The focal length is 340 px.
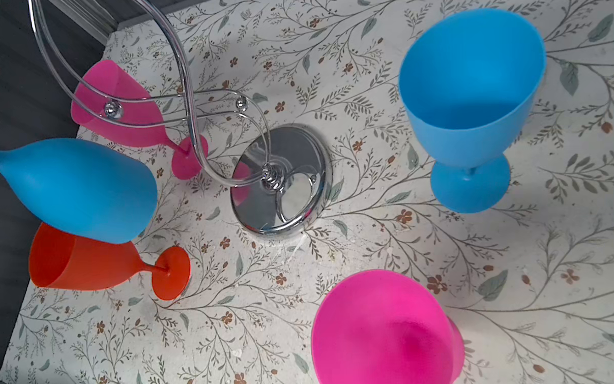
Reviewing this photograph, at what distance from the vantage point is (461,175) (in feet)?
1.19

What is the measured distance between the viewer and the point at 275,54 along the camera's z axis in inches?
21.79

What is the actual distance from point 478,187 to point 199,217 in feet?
1.22

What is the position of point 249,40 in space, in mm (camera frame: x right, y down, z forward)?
(-95, -230, 592)

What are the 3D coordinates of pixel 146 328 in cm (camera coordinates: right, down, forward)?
(-23.3, 18.6, 47.9)

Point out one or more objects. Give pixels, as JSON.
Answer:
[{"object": "upright pink glass", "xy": [381, 347]}, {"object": "orange-red glass", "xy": [85, 260]}]

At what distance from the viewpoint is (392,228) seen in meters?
0.38

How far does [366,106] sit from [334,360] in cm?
31.4

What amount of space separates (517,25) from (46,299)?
0.76 meters

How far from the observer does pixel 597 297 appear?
0.28m

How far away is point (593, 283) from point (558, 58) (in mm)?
215

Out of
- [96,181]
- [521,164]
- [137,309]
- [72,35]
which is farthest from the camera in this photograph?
[72,35]

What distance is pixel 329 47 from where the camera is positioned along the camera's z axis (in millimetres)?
508

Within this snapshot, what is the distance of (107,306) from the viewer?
52.9cm

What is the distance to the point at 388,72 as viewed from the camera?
0.45m

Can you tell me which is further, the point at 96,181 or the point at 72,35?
the point at 72,35

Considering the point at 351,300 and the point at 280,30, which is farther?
the point at 280,30

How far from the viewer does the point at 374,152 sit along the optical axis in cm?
42.1
